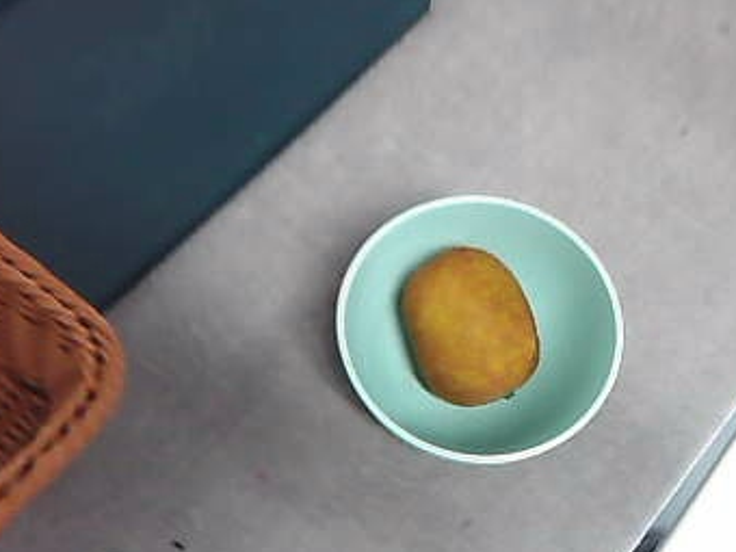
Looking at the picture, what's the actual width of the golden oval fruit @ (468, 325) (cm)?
~5.8 cm

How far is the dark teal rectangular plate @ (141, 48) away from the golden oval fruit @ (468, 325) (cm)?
~22.9 cm

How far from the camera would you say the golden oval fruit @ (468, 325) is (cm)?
~42.8 cm

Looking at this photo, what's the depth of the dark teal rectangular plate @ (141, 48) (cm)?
~49.7 cm

